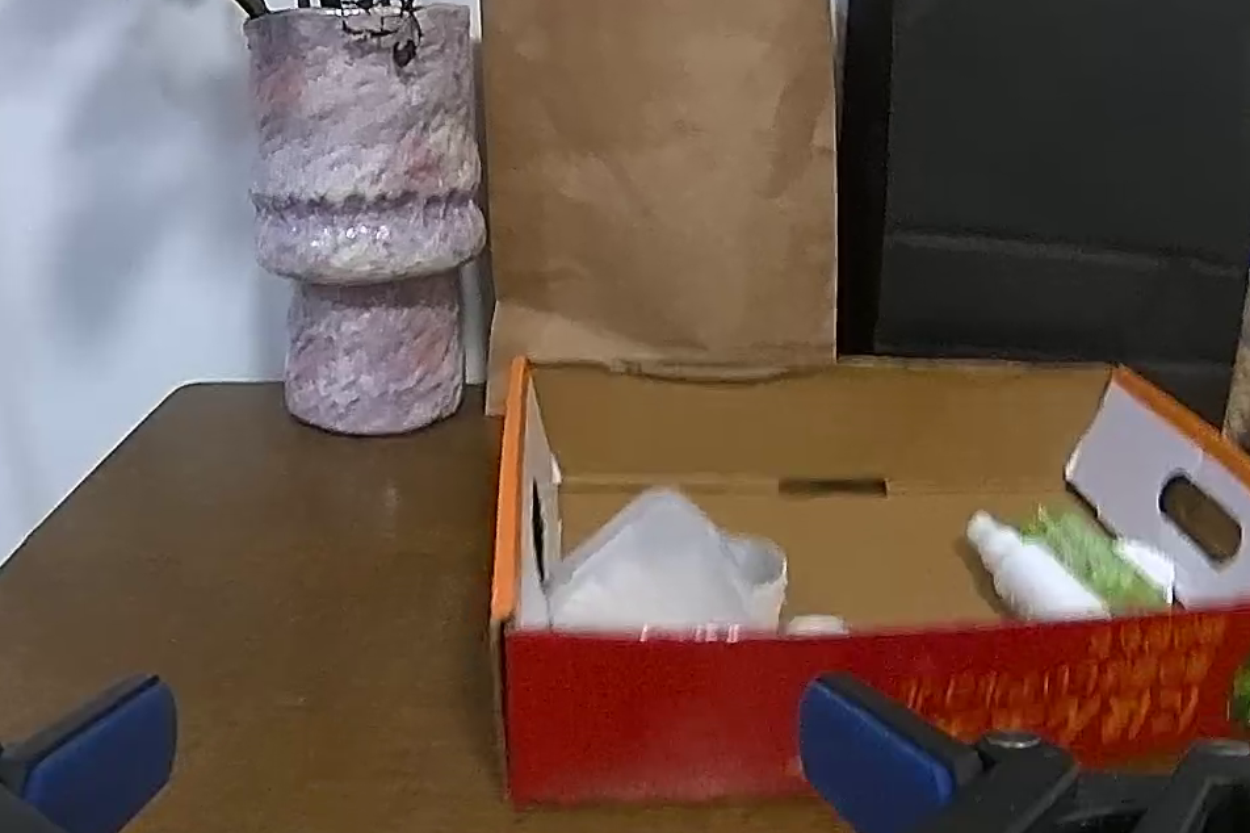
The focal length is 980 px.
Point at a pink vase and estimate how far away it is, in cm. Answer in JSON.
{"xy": [366, 188], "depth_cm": 49.5}
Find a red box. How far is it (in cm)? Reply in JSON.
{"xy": [863, 467], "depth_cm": 48.5}
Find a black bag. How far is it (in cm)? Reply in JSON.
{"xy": [1053, 105], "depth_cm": 45.0}
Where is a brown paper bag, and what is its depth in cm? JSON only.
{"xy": [659, 111], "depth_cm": 52.8}
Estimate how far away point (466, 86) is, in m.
0.523
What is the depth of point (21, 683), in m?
0.349
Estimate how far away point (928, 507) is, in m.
0.470
